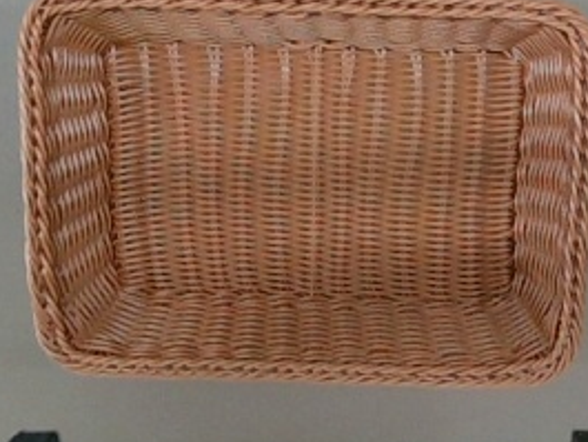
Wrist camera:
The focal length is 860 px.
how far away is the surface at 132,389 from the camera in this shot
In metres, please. 0.625 metres
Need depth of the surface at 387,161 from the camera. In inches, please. 22.4 inches
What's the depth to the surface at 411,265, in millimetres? 589 millimetres
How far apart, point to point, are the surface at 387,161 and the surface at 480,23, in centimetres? 11.6 centimetres
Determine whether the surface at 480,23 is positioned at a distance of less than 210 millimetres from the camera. no
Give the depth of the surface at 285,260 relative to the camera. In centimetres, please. 59.5 centimetres
